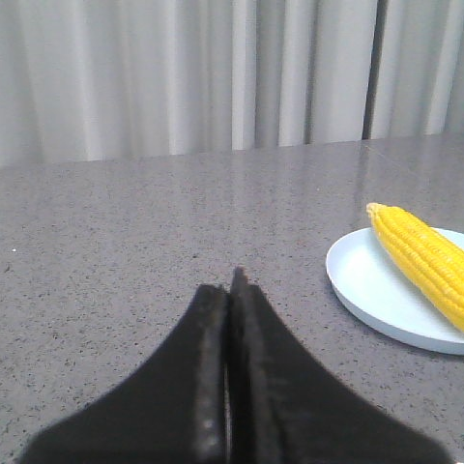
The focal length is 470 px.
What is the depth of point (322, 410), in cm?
6.8
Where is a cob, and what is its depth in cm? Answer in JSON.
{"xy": [456, 284], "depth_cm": 36.4}
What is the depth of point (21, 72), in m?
0.703
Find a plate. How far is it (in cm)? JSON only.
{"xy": [368, 282], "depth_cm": 43.2}
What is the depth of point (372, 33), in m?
0.800
